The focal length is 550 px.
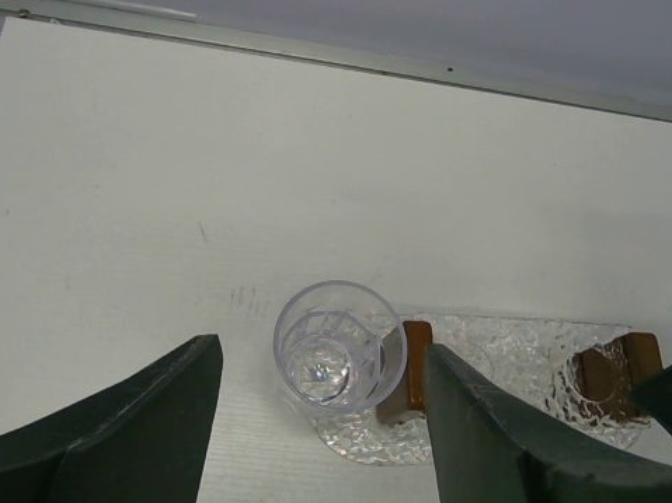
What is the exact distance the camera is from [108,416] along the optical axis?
88 millimetres

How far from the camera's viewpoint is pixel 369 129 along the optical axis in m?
0.520

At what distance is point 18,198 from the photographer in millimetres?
434

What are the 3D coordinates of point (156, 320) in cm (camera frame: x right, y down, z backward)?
(-13.5, 5.2, -41.3)

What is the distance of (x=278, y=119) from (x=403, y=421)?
0.939 ft

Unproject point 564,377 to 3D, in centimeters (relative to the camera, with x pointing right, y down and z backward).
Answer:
(19.1, 10.5, -45.2)

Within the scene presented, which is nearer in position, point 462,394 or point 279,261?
point 462,394

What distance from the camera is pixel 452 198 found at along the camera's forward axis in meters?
0.506

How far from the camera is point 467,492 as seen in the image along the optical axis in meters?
0.093

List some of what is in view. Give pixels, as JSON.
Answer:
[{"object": "clear cup", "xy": [334, 343]}]

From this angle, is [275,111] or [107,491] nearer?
[107,491]

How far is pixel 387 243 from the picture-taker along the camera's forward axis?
1.559ft

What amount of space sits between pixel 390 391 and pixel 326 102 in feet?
0.966

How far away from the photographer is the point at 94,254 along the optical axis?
426mm

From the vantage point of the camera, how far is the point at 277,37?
552 millimetres

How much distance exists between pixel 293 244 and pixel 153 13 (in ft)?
0.889

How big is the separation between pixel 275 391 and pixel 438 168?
25.3 centimetres

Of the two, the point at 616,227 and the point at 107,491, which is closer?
the point at 107,491
